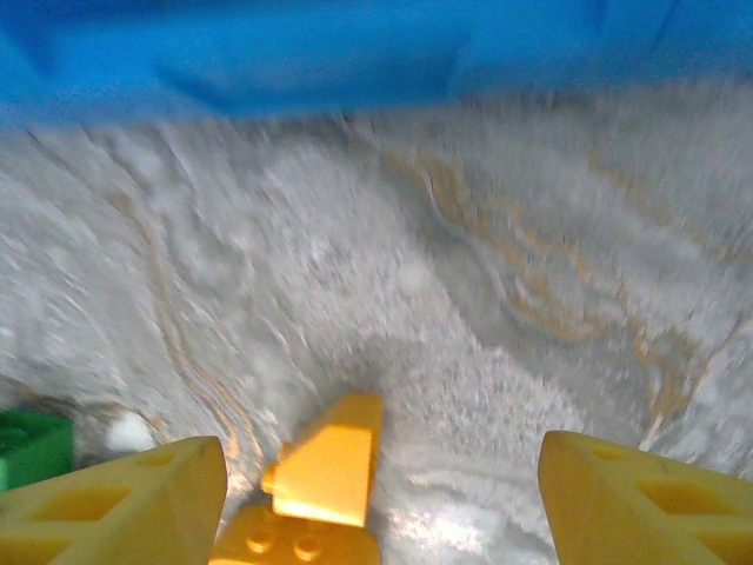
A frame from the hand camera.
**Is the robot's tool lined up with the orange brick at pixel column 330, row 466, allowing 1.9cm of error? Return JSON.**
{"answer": false}

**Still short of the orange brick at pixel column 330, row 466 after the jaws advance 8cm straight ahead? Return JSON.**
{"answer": false}

